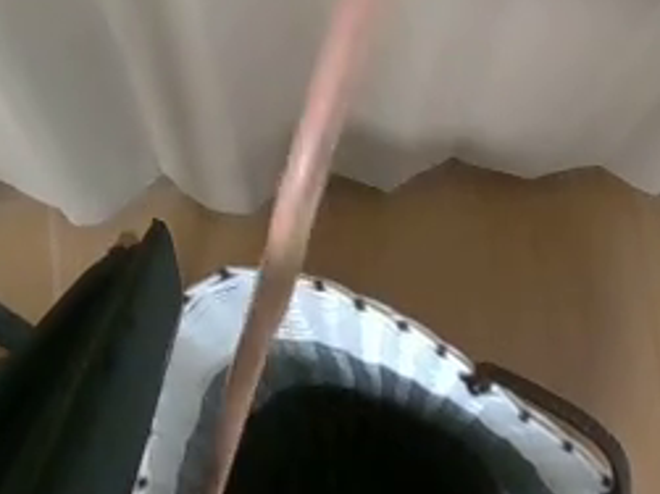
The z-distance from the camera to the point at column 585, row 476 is 62.1 centimetres.
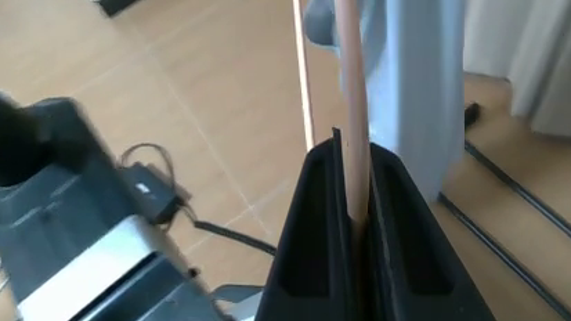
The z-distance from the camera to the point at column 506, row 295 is 98.9 centimetres.
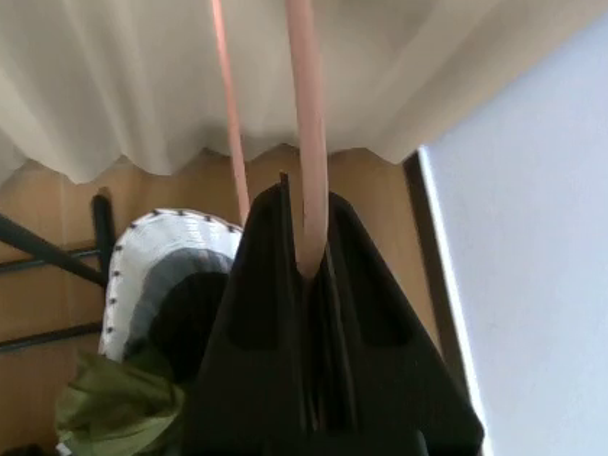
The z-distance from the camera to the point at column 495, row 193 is 91.6 centimetres.
